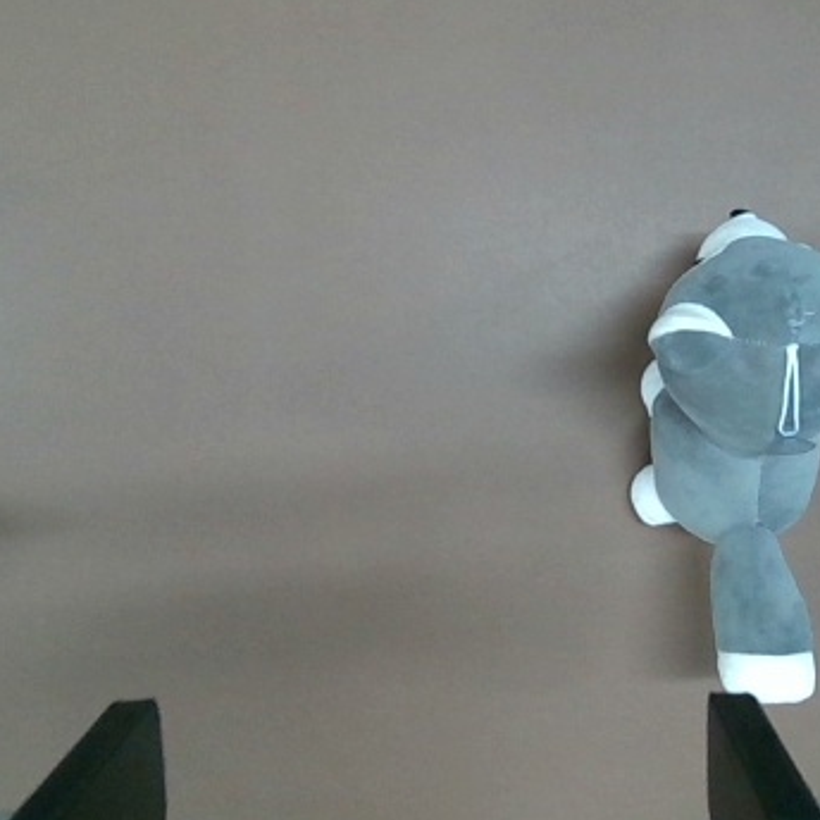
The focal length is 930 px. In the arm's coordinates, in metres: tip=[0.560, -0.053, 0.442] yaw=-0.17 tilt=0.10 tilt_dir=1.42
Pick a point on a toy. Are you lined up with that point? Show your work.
Toy: pixel (768, 334)
Spot straight below the gripper: (476, 453)
Offset right in the picture: about 0.149 m
Offset up in the picture: about 0.072 m
Picture right, in the arm's axes = (cos(yaw), sin(yaw)) = (cos(-0.17), sin(-0.17)) = (0.986, -0.169)
Picture up, in the arm's axes = (-sin(yaw), cos(yaw)) = (0.169, 0.986)
Move = offset right * picture right + offset up * picture up = 0.149 * (0.986, -0.169) + 0.072 * (0.169, 0.986) = (0.159, 0.046) m
Target = tip + move = (0.560, -0.053) + (0.159, 0.046) = (0.719, -0.007) m
Length of the move = sqrt(0.159^2 + 0.046^2) = 0.166 m
Lined up (within 0.02 m)? 0.166 >= 0.02, so no
